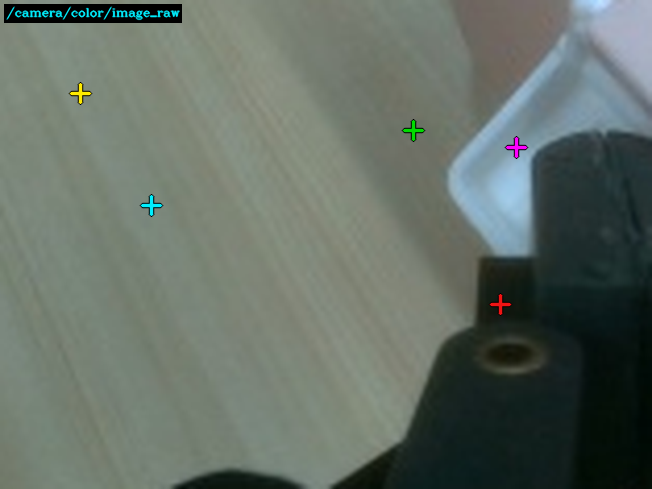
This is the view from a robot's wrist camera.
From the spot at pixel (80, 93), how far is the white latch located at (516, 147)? About 19.8 cm.
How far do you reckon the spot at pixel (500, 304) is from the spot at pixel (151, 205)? About 17.9 cm.
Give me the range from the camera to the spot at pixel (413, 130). About 23.4 cm.
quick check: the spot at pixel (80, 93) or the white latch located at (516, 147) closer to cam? The white latch located at (516, 147).
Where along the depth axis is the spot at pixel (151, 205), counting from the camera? About 25.1 cm.
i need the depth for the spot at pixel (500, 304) About 8.3 cm.
